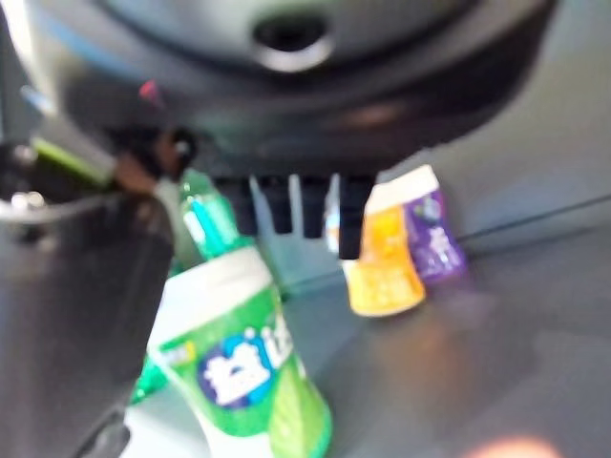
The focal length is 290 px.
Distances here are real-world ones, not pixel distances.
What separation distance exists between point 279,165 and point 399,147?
3.0 centimetres

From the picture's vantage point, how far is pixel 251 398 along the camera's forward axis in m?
0.126

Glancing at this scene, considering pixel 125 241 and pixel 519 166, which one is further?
pixel 519 166

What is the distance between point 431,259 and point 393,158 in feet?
0.795

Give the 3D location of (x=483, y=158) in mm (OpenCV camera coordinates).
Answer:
(178, -80, 288)

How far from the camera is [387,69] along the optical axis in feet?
0.156

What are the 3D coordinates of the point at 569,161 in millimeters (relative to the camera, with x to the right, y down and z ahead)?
(228, -67, 248)

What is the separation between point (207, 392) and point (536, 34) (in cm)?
14.9

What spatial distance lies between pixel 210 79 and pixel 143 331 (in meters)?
0.061

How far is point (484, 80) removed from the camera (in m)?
0.050

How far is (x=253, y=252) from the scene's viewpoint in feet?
0.476

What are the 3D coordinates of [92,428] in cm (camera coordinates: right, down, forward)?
(-5.1, 4.5, 6.8)

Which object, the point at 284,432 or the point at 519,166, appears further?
the point at 519,166

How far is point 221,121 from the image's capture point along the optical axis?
0.179 ft

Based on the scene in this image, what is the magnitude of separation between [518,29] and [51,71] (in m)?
0.076

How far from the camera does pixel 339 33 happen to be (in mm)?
43

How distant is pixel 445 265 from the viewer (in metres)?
0.285

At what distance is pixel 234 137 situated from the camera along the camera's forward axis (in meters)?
0.060

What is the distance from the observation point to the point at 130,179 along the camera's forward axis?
0.061 meters

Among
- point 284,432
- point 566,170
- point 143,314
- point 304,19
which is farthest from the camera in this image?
point 566,170

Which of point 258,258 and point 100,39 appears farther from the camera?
point 258,258

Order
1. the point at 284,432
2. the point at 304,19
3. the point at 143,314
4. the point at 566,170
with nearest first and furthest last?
the point at 304,19
the point at 143,314
the point at 284,432
the point at 566,170
